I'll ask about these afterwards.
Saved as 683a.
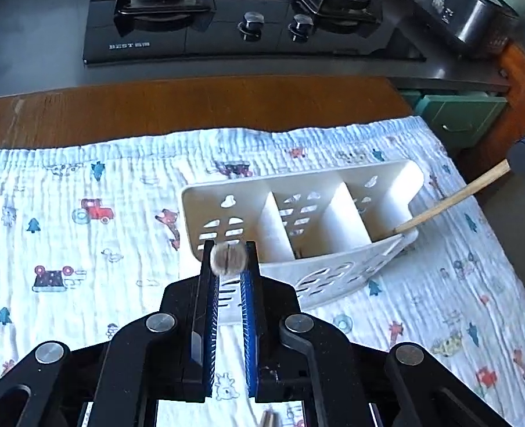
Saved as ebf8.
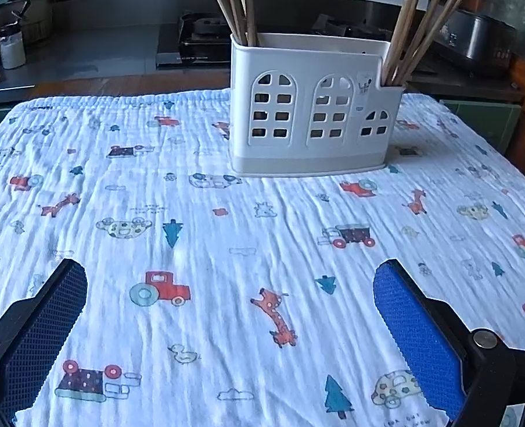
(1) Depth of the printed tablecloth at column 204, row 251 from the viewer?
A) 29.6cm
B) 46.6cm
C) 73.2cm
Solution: A
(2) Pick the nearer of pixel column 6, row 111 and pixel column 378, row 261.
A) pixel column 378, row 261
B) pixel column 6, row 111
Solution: A
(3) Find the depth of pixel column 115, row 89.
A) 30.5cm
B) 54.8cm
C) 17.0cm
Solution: B
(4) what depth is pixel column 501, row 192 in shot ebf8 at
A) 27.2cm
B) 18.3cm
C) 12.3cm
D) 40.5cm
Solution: D
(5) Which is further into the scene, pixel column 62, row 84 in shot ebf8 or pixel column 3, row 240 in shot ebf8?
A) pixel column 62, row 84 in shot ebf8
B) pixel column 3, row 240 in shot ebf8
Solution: A
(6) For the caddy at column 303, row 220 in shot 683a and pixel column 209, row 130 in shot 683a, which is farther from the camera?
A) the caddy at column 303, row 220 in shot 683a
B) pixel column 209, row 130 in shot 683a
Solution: B
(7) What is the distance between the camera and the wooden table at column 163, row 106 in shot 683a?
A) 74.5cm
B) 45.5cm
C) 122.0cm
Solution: B
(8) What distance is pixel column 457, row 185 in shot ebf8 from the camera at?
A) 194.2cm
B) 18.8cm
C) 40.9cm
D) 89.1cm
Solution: C
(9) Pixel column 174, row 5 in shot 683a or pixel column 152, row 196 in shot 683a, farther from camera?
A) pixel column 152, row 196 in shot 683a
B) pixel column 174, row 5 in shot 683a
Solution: B
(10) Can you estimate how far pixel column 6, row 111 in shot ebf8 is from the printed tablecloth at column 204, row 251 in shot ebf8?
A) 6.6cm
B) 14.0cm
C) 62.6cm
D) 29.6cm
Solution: C
